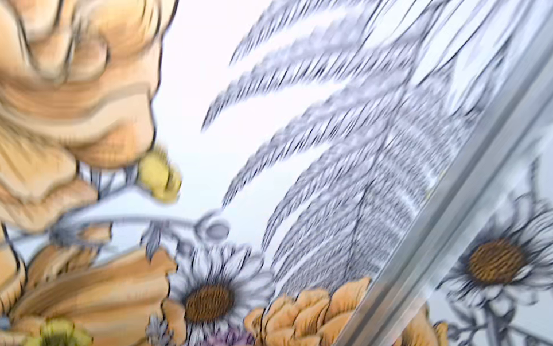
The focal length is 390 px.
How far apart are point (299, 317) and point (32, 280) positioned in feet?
0.91

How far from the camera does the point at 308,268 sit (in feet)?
1.30

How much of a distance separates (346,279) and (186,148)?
0.24 metres

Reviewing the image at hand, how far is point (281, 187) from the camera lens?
0.33m

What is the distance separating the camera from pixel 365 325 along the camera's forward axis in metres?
0.46

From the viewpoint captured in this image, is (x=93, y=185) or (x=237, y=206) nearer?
(x=93, y=185)

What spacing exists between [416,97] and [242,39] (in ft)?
0.52

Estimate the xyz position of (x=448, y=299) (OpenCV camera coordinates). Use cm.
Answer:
(17.5, 12.5, 40.9)

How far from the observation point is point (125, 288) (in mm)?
312

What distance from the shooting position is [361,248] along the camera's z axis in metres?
0.41

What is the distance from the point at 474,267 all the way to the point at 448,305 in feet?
0.15

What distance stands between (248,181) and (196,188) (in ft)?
0.14

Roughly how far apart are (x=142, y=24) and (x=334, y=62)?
0.438 feet

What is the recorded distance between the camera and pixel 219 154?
0.29m

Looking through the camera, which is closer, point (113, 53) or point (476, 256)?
point (113, 53)

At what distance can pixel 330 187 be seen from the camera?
13.90 inches

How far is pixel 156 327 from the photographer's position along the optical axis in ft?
1.15

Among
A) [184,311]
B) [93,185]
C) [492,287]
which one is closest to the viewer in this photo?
[93,185]

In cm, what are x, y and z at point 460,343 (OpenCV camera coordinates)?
(18.1, 16.2, 39.2)

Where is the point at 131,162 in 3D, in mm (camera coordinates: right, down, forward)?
(-103, -6, 263)

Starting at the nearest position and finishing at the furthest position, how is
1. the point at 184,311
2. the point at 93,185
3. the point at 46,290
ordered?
the point at 93,185, the point at 46,290, the point at 184,311

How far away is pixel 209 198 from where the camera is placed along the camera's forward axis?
30.5 centimetres

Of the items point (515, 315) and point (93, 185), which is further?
point (515, 315)
